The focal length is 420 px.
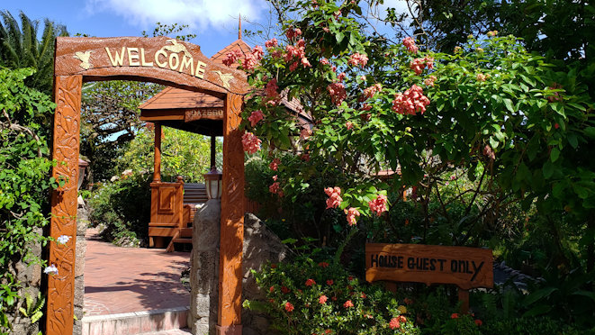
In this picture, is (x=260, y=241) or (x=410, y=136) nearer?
(x=410, y=136)

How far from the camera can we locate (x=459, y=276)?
14.1ft

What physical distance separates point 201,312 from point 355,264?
2.12 m

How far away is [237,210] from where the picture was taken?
15.2ft

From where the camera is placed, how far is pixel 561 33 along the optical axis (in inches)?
170

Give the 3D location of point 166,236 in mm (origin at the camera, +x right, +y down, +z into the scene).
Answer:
(-3312, 1739, 10619)

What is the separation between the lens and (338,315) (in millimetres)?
4176

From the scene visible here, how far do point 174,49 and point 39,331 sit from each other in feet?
9.59

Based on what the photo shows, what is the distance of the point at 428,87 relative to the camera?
12.6 ft

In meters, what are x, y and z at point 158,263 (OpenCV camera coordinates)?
(-2.80, 1.94, 8.49)

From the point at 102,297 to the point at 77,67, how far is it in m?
3.16

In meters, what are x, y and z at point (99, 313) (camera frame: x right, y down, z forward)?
(-2.26, 1.67, 4.80)

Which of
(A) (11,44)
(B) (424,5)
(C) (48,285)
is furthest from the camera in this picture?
(A) (11,44)

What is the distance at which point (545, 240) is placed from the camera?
250 inches

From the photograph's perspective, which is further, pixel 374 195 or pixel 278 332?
pixel 278 332

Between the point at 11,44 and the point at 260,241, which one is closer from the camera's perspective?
the point at 260,241

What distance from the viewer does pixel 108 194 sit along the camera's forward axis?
1223cm

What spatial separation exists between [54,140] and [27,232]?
2.69 ft

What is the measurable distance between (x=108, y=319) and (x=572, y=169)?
473 cm

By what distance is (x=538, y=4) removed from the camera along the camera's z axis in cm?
420

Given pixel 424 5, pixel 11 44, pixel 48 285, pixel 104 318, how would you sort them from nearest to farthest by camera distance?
pixel 48 285 → pixel 104 318 → pixel 424 5 → pixel 11 44

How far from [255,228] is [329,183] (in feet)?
7.31

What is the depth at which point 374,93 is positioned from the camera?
13.7 ft
